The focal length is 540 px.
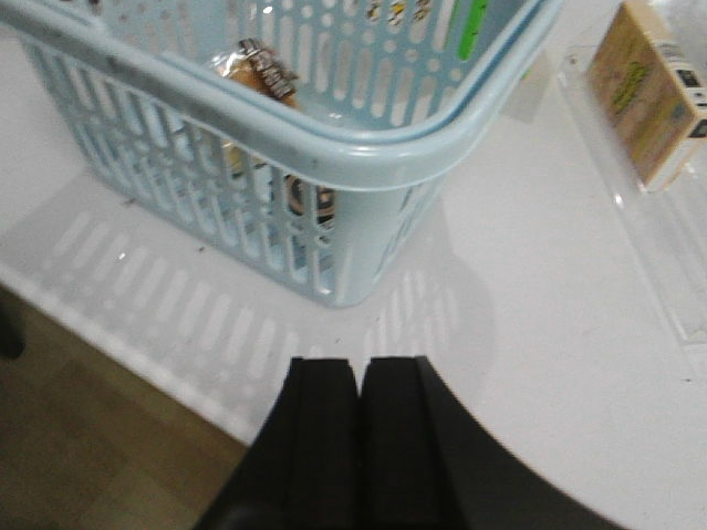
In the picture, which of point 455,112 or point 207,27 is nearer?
point 455,112

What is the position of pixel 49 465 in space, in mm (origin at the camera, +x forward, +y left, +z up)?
(1047, 577, -379)

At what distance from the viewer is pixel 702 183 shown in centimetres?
48.6

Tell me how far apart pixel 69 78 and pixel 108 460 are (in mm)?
941

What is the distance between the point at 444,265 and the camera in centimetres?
41.6

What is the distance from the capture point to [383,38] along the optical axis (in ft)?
1.33

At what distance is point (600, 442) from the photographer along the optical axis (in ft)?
1.14

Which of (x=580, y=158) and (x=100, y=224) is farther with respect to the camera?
(x=580, y=158)

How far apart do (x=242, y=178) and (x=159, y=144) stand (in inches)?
2.23

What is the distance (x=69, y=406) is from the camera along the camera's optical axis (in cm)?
111.3

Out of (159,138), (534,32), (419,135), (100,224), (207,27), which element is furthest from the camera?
(207,27)

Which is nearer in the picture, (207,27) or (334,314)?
(334,314)

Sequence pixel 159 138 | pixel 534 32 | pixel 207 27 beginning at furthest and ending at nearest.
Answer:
1. pixel 207 27
2. pixel 159 138
3. pixel 534 32

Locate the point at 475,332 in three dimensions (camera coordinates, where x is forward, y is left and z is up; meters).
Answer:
(0.386, -0.086, -0.047)

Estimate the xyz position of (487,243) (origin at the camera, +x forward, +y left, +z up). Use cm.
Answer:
(43.0, -10.6, 1.7)

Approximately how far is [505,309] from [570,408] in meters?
0.08

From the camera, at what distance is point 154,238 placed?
0.41 metres

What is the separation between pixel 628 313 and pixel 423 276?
0.15 metres

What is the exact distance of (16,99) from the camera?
0.48 meters

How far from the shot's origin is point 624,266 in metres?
0.43

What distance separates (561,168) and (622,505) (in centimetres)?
27.7

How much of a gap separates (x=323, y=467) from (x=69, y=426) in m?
1.19

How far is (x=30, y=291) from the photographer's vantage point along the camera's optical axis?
37.6cm
